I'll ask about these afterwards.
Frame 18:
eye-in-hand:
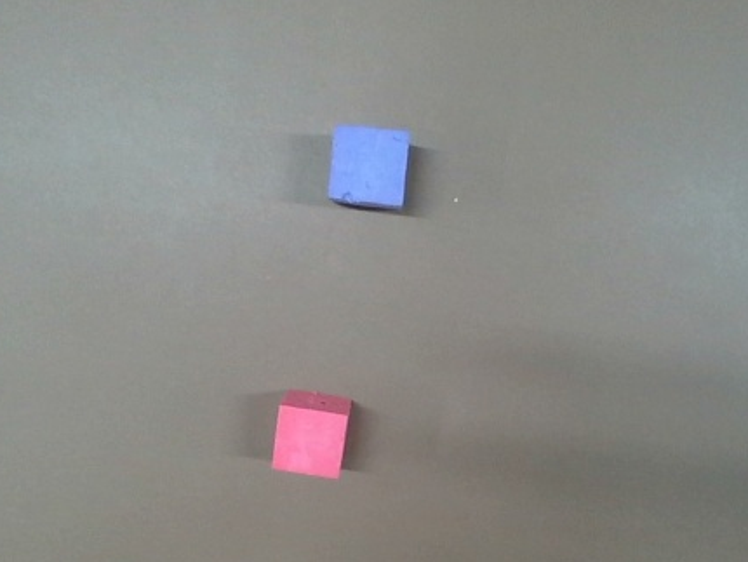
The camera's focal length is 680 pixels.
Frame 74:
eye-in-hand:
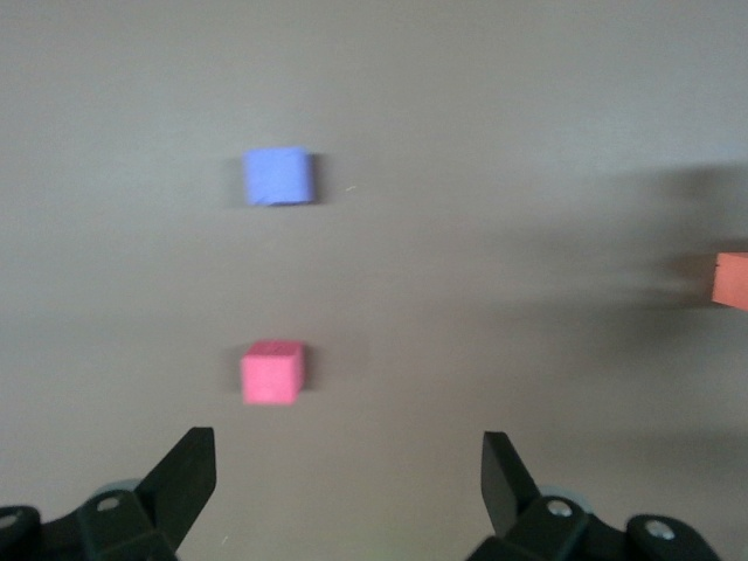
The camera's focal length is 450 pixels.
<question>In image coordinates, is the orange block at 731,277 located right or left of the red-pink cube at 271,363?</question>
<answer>right</answer>
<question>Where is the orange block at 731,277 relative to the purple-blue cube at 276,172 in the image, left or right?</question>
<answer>right</answer>
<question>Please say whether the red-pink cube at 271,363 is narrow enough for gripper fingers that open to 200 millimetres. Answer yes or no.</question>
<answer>yes</answer>
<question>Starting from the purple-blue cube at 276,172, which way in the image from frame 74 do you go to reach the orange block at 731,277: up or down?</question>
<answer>down</answer>
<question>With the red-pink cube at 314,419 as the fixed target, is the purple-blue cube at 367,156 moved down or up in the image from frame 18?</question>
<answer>down</answer>
